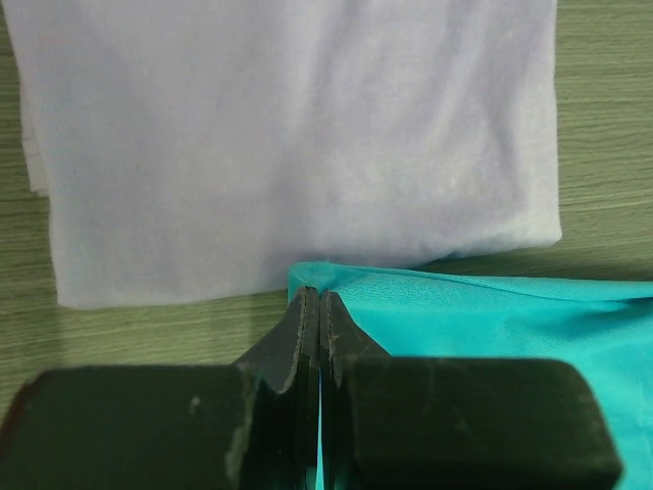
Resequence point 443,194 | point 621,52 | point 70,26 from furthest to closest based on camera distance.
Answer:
point 621,52
point 443,194
point 70,26

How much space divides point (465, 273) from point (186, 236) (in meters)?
0.151

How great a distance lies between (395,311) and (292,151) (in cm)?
8.8

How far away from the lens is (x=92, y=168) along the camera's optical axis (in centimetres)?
15.0

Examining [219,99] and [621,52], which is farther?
[621,52]

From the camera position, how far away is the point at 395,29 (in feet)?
0.559

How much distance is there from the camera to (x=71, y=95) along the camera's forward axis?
146mm

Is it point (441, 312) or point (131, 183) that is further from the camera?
point (441, 312)

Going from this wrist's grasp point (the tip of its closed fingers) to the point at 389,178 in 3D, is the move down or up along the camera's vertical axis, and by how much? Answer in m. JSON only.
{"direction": "up", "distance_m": 0.050}

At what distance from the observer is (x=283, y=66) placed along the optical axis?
0.543ft

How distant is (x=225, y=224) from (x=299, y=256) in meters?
0.035

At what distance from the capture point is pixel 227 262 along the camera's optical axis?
0.574 feet

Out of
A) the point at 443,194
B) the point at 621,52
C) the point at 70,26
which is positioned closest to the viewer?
the point at 70,26

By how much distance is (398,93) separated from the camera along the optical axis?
177 millimetres

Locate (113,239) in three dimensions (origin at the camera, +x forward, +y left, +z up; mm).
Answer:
(156, 84, 3)

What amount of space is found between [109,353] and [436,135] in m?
0.189

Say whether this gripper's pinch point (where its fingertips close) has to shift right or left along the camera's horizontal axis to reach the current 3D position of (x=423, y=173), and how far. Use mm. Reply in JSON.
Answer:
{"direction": "right", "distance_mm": 48}

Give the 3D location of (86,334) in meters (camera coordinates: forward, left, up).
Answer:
(0.192, 0.117, -0.042)

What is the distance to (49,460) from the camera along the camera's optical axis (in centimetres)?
2.9

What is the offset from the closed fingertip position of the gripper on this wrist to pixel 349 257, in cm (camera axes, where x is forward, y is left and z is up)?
(3.9, -1.4, 1.3)

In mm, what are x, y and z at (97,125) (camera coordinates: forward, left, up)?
(149, 87, 46)

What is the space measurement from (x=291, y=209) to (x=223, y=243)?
0.033 metres

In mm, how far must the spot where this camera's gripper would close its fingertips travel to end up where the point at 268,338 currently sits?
58

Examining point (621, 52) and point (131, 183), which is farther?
point (621, 52)

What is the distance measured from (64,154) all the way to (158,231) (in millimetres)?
43

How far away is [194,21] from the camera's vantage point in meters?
0.155

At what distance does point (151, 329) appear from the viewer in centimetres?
19.8
